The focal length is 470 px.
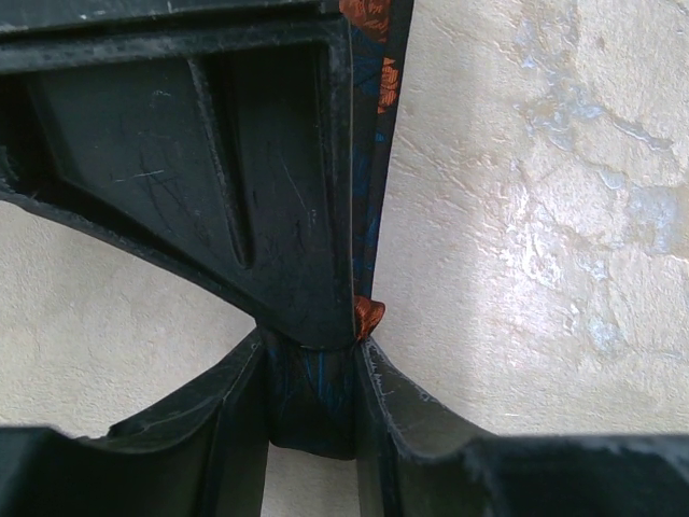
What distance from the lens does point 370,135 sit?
16.0cm

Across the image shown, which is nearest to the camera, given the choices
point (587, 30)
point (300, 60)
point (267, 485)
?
point (300, 60)

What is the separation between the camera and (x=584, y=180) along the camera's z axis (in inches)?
6.40

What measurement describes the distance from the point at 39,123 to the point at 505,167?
0.453ft

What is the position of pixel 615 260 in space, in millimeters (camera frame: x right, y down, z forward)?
(92, 1, 159)

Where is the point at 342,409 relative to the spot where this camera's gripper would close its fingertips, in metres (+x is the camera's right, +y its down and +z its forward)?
(0.009, 0.017, -0.019)

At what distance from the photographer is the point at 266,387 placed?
114 millimetres

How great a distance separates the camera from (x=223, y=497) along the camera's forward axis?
73 mm

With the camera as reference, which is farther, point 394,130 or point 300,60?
point 394,130

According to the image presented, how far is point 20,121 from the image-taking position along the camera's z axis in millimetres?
77

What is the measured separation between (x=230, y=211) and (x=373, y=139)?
0.272 feet

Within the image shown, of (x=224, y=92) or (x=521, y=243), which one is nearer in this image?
(x=224, y=92)

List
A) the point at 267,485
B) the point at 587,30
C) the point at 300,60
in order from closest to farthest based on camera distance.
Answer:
1. the point at 300,60
2. the point at 267,485
3. the point at 587,30

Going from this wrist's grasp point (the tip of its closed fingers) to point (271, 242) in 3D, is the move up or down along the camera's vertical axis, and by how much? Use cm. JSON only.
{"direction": "up", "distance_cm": 2.8}

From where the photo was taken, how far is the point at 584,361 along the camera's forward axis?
154mm

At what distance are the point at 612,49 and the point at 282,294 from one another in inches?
6.03

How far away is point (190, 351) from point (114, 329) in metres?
0.03

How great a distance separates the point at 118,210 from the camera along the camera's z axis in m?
0.09

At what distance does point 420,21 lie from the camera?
0.17 m

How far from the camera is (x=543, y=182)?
0.16 m

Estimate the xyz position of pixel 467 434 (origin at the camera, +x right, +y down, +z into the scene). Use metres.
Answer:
(0.019, 0.027, 0.071)

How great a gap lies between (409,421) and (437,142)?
4.45 inches

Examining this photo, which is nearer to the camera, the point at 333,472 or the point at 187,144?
the point at 187,144

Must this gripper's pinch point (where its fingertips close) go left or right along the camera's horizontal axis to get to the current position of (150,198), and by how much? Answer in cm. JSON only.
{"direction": "left", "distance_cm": 2.7}

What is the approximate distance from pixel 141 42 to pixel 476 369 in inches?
5.24

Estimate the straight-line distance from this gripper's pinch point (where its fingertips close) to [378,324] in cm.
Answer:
2.3

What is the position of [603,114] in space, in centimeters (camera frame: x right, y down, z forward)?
(9.2, -5.1, 16.6)
